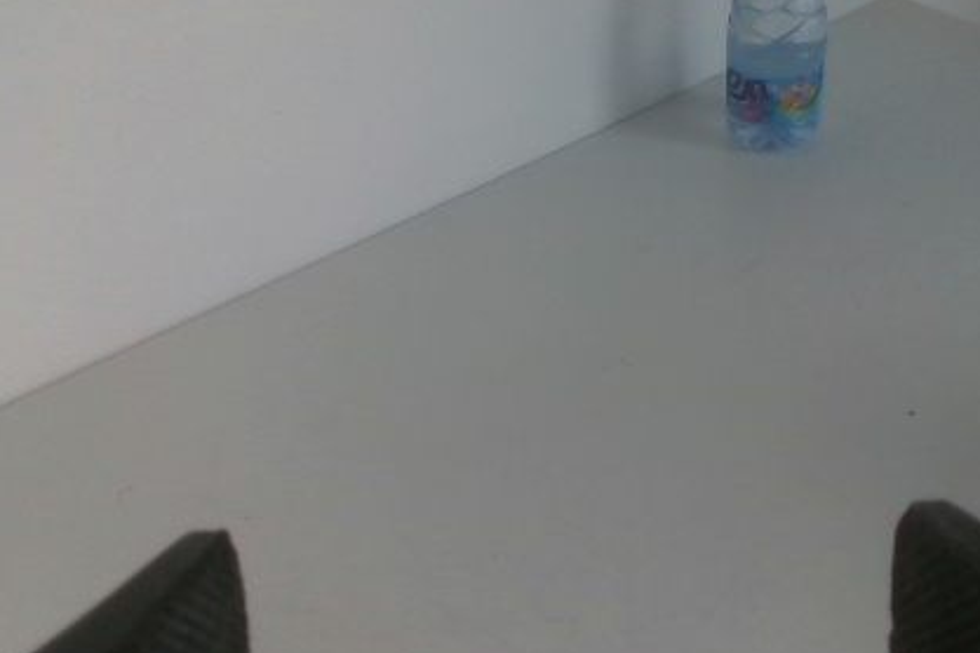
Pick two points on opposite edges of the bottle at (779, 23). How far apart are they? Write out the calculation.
True size ≈ 6.3 cm
Opposite edges: (729, 23), (826, 23)
Size in the image = 826 - 729 = 97 px
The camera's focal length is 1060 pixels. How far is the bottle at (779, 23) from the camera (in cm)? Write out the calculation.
Distance = focal length · true size / size in the image = 1060 · 6.3 / 97 = 68.8 cm
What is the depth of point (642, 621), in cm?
47.4
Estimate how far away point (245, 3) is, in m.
0.60
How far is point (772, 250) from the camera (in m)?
0.67
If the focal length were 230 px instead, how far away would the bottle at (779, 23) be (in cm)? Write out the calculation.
Distance = focal length · true size / size in the image = 230 · 6.3 / 97 = 14.9 cm
